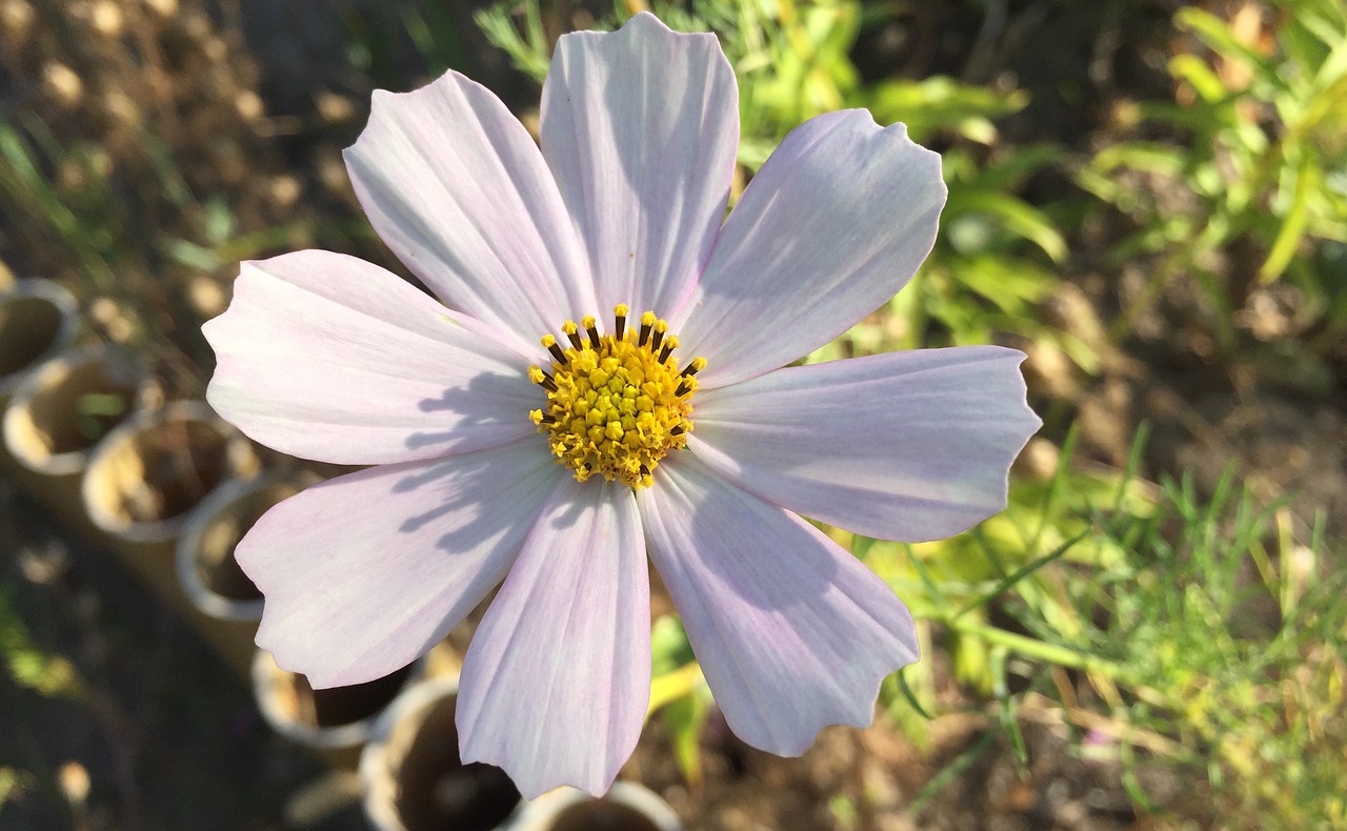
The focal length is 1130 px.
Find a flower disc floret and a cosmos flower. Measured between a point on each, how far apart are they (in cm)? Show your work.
Flower disc floret: at (616, 399), depth ≈ 11.1 cm
Cosmos flower: at (609, 404), depth ≈ 11.0 cm
Difference in the image plane ≈ 0.1 cm
Depth difference = 11.1 - 11.0 = 0.1 cm
Total distance = sqrt(difference in the image plane^2 + depth difference^2) = sqrt(0.1^2 + 0.1^2) = 0.1 cm
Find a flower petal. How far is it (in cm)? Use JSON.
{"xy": [875, 438], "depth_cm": 9.9}
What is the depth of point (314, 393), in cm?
10.2
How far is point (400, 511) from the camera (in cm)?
10.4
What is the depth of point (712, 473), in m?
0.11
